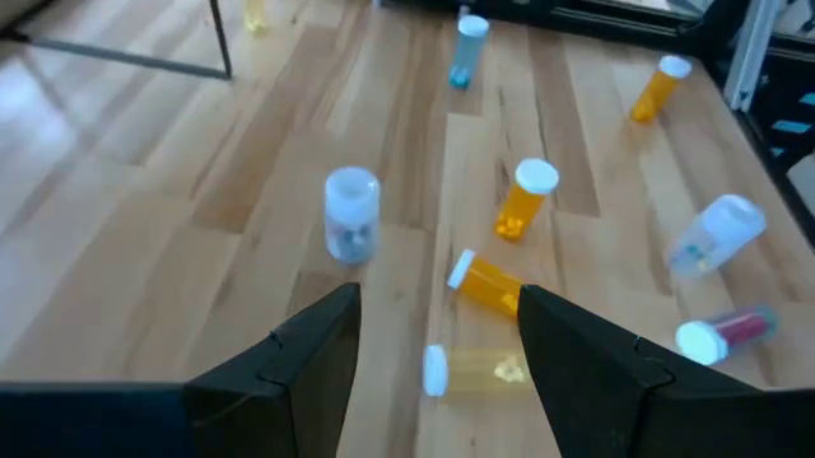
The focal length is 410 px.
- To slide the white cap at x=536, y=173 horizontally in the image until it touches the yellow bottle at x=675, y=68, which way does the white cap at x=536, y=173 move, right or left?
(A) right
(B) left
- (A)
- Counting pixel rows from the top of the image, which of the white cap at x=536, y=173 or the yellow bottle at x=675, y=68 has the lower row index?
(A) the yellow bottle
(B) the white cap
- (A)
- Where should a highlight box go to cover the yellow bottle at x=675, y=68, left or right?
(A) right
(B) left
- (A)
